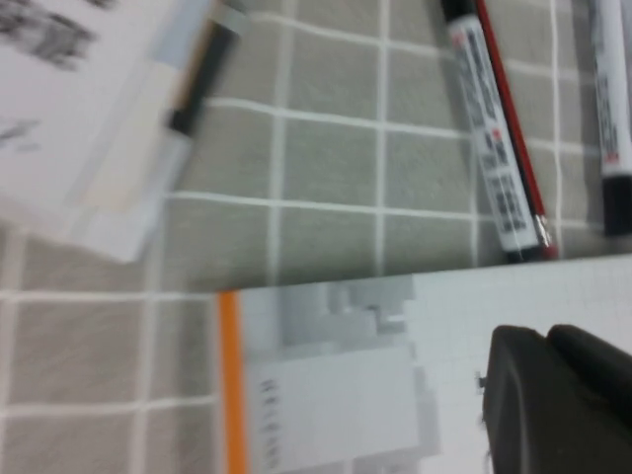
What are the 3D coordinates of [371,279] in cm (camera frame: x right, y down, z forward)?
(2.5, 1.4, 24.1)

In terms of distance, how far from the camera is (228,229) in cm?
24.2

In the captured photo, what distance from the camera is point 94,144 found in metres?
0.21

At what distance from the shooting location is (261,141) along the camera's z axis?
25.2 cm

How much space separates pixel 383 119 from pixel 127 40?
0.11 meters

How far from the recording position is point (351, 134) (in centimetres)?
26.7

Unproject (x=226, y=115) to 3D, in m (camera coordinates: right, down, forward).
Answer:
(-0.035, -0.054, 0.249)

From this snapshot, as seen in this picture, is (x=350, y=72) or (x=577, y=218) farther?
(x=577, y=218)

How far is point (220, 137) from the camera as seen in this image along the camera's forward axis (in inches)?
9.70

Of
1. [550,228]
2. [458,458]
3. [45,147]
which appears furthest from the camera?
[550,228]

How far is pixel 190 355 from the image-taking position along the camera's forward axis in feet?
0.76

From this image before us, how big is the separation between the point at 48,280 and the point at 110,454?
6.7 centimetres

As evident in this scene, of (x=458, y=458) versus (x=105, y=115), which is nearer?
(x=105, y=115)

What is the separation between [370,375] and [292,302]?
4.2 centimetres

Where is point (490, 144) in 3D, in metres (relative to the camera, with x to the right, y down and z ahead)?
(0.086, -0.048, 0.286)

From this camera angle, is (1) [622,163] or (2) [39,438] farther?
(1) [622,163]

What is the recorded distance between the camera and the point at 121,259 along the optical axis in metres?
0.23

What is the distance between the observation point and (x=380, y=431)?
0.23 meters

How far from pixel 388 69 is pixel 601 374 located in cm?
21.1

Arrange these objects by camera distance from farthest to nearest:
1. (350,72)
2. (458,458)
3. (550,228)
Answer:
(550,228) > (350,72) > (458,458)

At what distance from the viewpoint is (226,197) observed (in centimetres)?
24.4

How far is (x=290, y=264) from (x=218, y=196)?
4.1 cm

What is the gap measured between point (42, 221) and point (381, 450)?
0.15 meters
